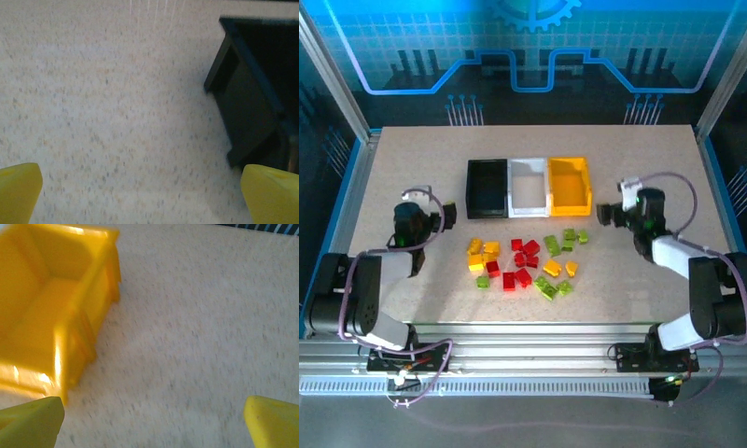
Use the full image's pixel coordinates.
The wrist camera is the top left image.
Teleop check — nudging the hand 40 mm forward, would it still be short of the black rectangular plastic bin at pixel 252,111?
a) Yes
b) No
a
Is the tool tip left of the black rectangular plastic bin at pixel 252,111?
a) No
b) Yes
b
